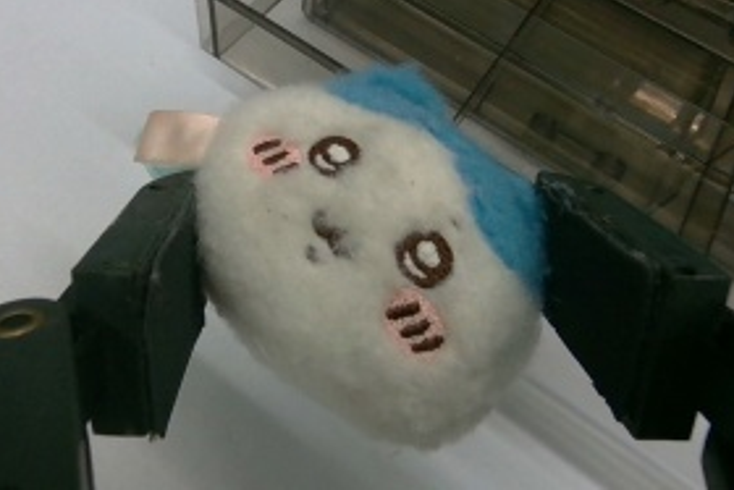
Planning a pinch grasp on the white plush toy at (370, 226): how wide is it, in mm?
51 millimeters
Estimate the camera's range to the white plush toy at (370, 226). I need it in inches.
2.7 inches
